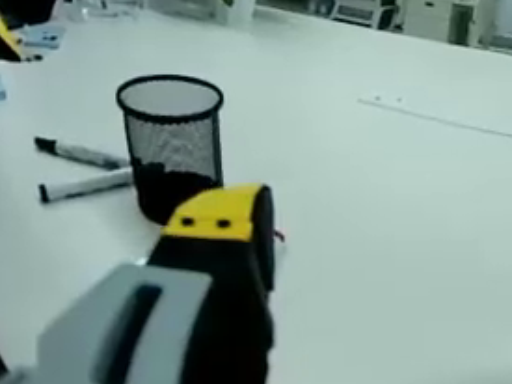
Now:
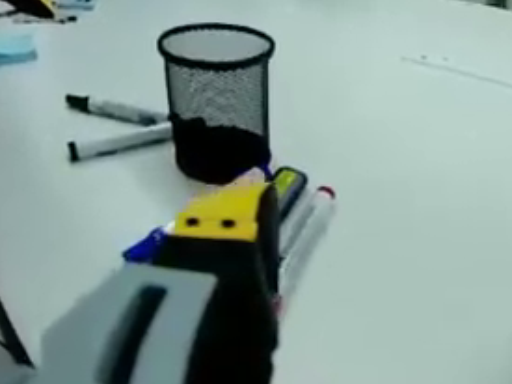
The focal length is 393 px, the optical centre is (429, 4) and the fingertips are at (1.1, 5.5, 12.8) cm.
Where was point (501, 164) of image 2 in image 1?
[452, 206]
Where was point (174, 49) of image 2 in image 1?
[131, 102]
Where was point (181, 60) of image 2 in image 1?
[138, 113]
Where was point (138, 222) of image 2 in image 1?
[108, 260]
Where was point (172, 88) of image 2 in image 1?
[131, 136]
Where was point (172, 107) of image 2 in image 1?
[132, 153]
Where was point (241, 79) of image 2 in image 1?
[193, 130]
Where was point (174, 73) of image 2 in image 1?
[132, 124]
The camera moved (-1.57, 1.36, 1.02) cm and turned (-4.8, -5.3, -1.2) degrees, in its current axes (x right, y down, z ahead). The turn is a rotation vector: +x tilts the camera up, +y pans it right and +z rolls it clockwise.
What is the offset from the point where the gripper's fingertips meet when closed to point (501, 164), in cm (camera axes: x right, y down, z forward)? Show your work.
In image 1: (452, 206)
Lens distortion: too large to triangulate
Estimated depth ≈ 32.7 cm
Right of the camera ≈ 6.4 cm
Down from the camera ≈ 14.4 cm
Offset = (right, down, depth) − fingertips = (6.4, 14.4, 32.7) − (1.1, 5.5, 12.8) = (5.3, 8.9, 19.9) cm
Between the fingers? no
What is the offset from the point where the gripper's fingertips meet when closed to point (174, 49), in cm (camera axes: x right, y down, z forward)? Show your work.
In image 1: (131, 102)
Lens distortion: too large to triangulate
Estimated depth ≈ 24.7 cm
Right of the camera ≈ -19.1 cm
Down from the camera ≈ 3.4 cm
Offset = (right, down, depth) − fingertips = (-19.1, 3.4, 24.7) − (1.1, 5.5, 12.8) = (-20.2, -2.1, 11.9) cm
Between the fingers? no
